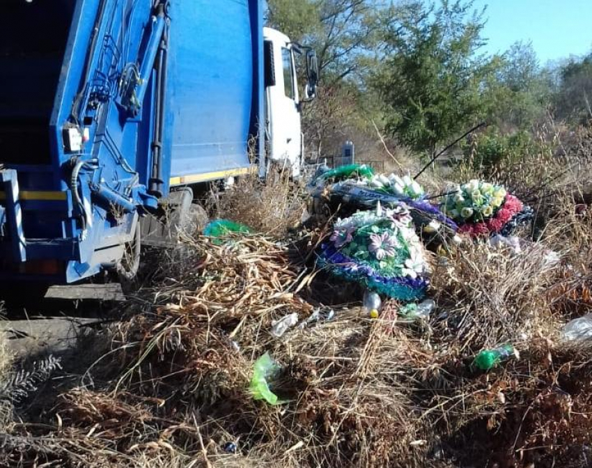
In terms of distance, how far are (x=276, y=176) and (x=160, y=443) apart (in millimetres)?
2876

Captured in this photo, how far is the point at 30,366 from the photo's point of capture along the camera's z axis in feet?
11.3

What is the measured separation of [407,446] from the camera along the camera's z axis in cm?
274

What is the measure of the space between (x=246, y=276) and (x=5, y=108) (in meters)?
2.25

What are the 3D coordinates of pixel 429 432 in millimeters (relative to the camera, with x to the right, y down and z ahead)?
(667, 994, 2822)

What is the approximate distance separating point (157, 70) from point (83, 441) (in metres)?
2.78

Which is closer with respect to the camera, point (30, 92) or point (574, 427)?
point (574, 427)

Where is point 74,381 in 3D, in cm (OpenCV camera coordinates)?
(-121, 81, 310)

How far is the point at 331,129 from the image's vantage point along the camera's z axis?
57.4 ft

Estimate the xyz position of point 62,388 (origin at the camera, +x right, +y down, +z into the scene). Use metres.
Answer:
(-1.27, 0.84, 3.06)

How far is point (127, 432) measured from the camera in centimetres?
275

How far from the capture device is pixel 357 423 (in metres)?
2.73

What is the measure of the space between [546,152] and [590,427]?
3.16 metres

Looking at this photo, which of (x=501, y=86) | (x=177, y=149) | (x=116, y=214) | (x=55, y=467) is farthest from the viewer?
(x=501, y=86)

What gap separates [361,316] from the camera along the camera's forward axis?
10.7 feet

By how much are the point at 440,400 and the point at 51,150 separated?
8.64 ft

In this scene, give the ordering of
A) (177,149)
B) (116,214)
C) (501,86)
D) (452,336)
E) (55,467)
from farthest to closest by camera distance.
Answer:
1. (501,86)
2. (177,149)
3. (116,214)
4. (452,336)
5. (55,467)

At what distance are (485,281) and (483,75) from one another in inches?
429

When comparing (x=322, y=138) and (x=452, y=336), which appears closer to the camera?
(x=452, y=336)

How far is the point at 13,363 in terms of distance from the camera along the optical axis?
3.42m

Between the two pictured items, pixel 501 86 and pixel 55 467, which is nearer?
pixel 55 467

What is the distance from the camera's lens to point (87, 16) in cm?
358

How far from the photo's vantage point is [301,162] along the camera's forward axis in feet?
25.7
